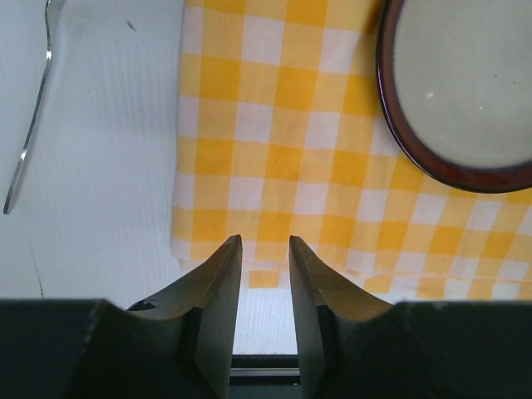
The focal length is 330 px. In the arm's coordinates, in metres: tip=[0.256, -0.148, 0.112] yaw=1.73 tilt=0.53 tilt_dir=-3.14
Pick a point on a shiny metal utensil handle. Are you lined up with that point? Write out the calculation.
Shiny metal utensil handle: at (52, 22)
Where the gripper would land: (254, 182)
Error right in the picture: about -0.118 m
Error up in the picture: about 0.102 m
Picture right, in the arm's axes = (cos(yaw), sin(yaw)) = (cos(1.73), sin(1.73)) = (-0.159, 0.987)
Picture up, in the arm's axes = (-sin(yaw), cos(yaw)) = (-0.987, -0.159)
Move = error right * picture right + error up * picture up = -0.118 * (-0.159, 0.987) + 0.102 * (-0.987, -0.159) = (-0.082, -0.133) m
Target = tip + move = (0.256, -0.148) + (-0.082, -0.133) = (0.174, -0.281) m
Length of the move = sqrt((-0.082)^2 + (-0.133)^2) = 0.156 m
Lined up (within 0.02 m)? 0.156 >= 0.02, so no
